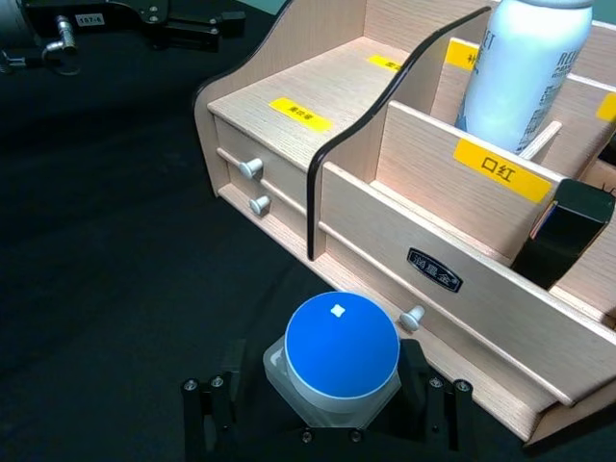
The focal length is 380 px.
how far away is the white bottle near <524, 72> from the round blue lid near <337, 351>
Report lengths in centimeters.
It comes to 15.7 centimeters.
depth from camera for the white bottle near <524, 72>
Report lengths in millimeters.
Estimated at 177 millimeters.
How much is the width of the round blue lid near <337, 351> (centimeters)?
About 5.2 centimeters, judging by the image.
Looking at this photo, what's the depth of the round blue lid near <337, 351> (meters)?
About 0.173 meters.
